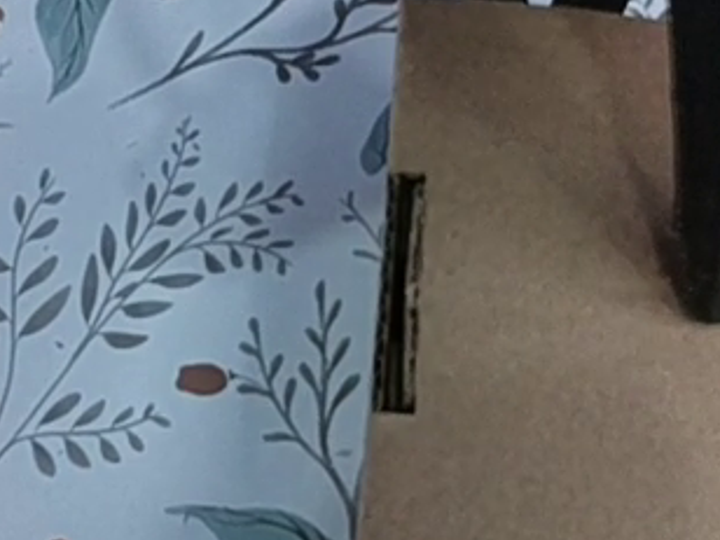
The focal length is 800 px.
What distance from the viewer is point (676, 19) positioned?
6.4 centimetres

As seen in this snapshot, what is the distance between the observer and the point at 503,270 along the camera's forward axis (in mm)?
97

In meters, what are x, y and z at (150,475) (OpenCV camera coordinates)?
(-0.038, 0.037, 0.138)

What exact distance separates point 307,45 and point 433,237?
83mm

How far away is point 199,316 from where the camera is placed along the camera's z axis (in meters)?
0.15

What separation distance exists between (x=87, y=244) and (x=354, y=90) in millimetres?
63

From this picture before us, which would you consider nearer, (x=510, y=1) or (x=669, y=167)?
(x=669, y=167)

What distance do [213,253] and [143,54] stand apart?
50 mm

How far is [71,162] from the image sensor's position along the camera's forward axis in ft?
0.52

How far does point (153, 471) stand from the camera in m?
0.14

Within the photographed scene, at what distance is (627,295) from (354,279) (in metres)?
0.06

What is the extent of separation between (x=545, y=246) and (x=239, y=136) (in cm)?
8.1

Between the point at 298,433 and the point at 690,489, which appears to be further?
the point at 298,433

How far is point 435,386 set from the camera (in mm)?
92

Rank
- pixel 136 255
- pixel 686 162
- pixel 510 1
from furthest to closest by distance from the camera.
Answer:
1. pixel 136 255
2. pixel 510 1
3. pixel 686 162

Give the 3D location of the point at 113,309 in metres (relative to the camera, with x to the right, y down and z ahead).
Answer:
(-0.047, 0.008, 0.148)

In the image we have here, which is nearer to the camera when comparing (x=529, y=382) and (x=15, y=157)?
(x=529, y=382)

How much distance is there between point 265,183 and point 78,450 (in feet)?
0.21

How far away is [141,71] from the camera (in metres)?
0.17

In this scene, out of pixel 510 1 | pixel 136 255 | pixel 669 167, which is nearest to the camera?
pixel 669 167

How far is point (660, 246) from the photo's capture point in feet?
0.32

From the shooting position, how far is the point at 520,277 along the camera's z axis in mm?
96

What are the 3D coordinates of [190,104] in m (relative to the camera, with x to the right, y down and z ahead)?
(-0.035, -0.035, 0.162)
